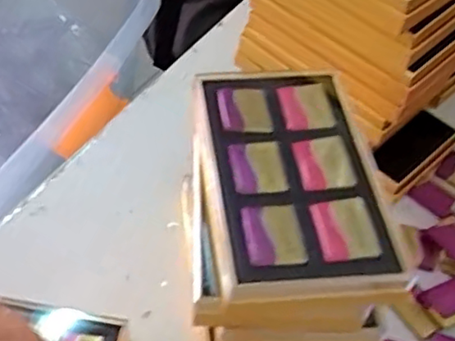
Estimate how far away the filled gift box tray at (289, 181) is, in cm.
39.9
